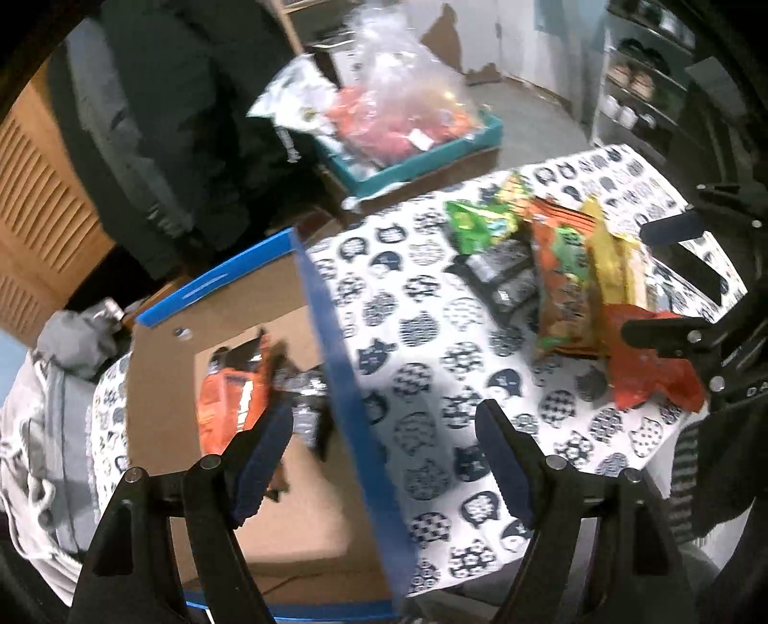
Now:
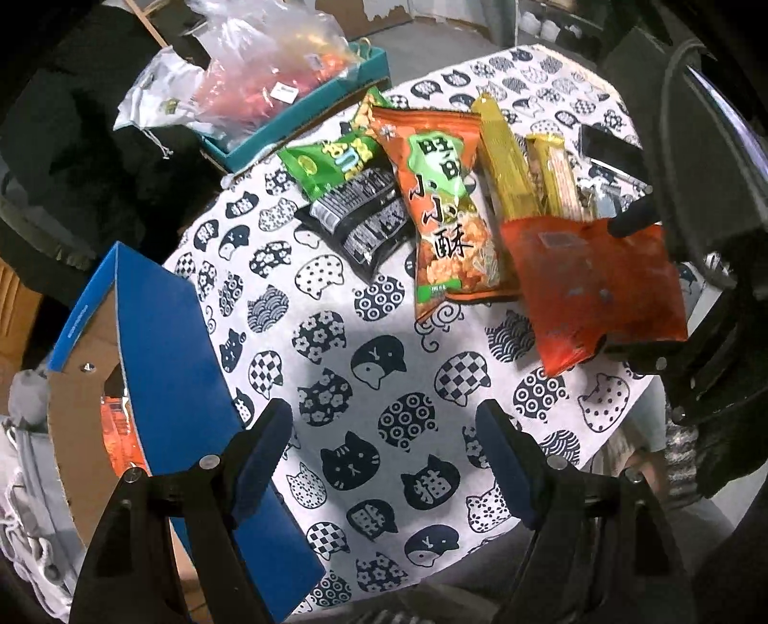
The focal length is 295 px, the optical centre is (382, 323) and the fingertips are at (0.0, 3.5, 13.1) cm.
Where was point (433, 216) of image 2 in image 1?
[564, 290]
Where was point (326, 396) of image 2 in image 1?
[464, 406]
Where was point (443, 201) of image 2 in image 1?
[572, 281]
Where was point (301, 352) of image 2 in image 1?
[446, 369]
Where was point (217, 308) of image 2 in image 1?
[360, 317]
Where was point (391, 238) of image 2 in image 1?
[526, 298]
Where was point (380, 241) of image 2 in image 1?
[520, 298]
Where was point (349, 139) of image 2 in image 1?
[498, 210]
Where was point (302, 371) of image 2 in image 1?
[446, 384]
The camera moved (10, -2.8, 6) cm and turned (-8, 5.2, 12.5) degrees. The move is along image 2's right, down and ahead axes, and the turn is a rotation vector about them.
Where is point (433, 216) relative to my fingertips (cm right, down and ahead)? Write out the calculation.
Match in image 1: (564, 290)
Lens distortion: too large to triangulate
Estimated depth ≈ 17.6 cm
Right of the camera ≈ 3.2 cm
Down from the camera ≈ -6.8 cm
From the fingertips = (right, down, depth) - fingertips = (3.2, -6.8, 17.6) - (0.0, 3.5, 13.1) = (3.2, -10.3, 4.5) cm
If I closed now, would that point be between the fingertips? no
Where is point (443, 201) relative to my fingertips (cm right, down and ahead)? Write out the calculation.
Match in image 1: (572, 281)
Lens distortion: too large to triangulate
Estimated depth ≈ 17.2 cm
Right of the camera ≈ 3.9 cm
Down from the camera ≈ -7.7 cm
From the fingertips = (right, down, depth) - fingertips = (3.9, -7.7, 17.2) - (0.0, 3.5, 13.1) = (3.9, -11.2, 4.1) cm
If I closed now, would that point be between the fingertips? no
